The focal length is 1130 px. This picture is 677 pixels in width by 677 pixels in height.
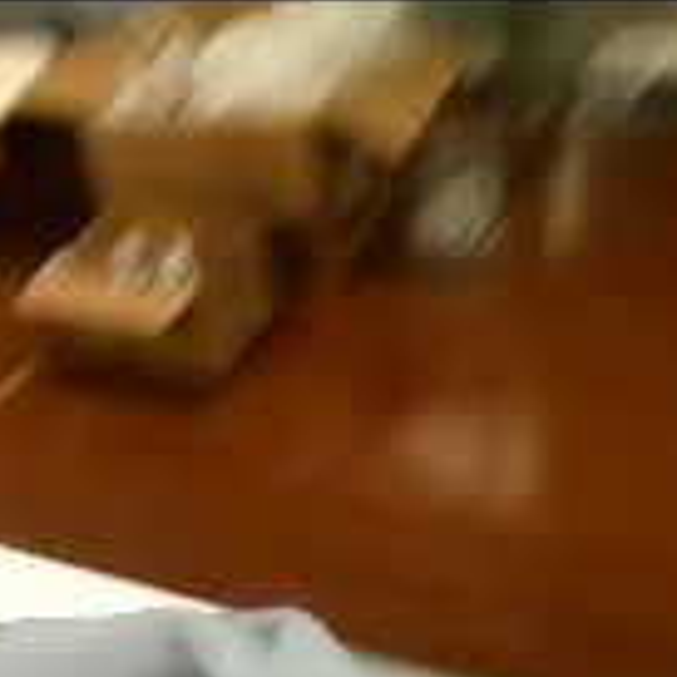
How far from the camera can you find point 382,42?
2.133m

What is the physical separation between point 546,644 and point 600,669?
7.7 cm

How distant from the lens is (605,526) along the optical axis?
1590 mm

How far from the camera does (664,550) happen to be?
1.536 m

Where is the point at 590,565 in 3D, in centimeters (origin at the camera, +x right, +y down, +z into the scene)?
(34.4, 31.0, 153.7)

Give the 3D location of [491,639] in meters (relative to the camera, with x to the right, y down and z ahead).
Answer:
(0.202, 0.395, 1.465)

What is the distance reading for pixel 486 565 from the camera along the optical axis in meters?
1.569

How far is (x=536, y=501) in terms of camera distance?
1651 mm

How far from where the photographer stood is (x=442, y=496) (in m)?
1.695

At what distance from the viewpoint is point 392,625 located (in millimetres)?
1515

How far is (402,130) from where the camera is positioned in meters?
2.088

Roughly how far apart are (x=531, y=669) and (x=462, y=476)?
1.226 feet

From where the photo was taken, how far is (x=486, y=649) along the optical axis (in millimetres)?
1453

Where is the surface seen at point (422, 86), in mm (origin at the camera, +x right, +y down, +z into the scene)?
(152, -459, 2169)
